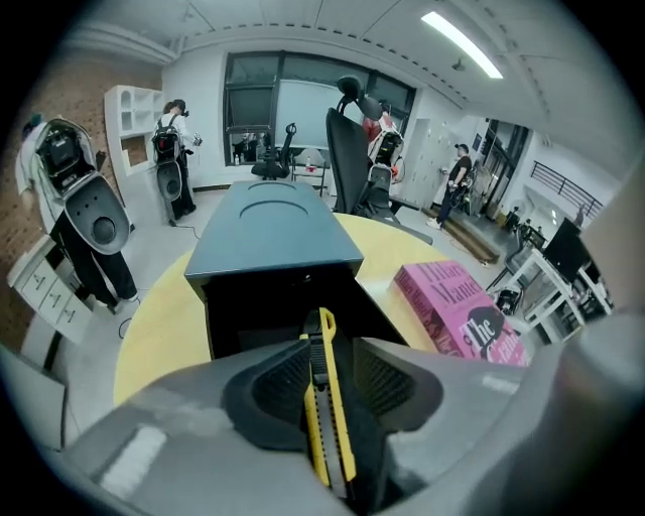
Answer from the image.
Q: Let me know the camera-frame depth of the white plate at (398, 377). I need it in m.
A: I can't tell, because I don't see any white plate.
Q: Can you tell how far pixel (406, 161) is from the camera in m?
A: around 2.50 m
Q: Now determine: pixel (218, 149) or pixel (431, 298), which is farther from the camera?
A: pixel (218, 149)
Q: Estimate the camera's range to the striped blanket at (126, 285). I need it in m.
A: I can't find the striped blanket in this picture.
